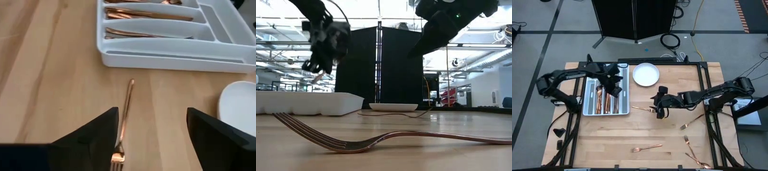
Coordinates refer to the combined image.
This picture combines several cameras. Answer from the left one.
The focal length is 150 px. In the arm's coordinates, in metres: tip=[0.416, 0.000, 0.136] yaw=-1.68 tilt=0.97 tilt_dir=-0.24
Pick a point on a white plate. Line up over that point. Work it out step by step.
White plate: pixel (252, 114)
Where the gripper would land: (127, 152)
Offset right in the image ≈ 0.251 m
Offset up in the image ≈ 0.081 m
Image right, in the arm's axes = (cos(yaw), sin(yaw)) = (cos(-1.68), sin(-1.68)) = (-0.109, -0.994)
Image up, in the arm's axes = (-sin(yaw), cos(yaw)) = (0.994, -0.109)
Move = offset right × image right + offset up × image up = 0.251 × (-0.109, -0.994) + 0.081 × (0.994, -0.109) = (0.053, -0.258) m
New position = tip + move = (0.416, 0.000) + (0.053, -0.258) = (0.469, -0.258) m
Distance to move = √(0.053² + (-0.258)²) = 0.263 m
Lined up to begin with (within 0.02 m)? 0.263 ≥ 0.02, so no
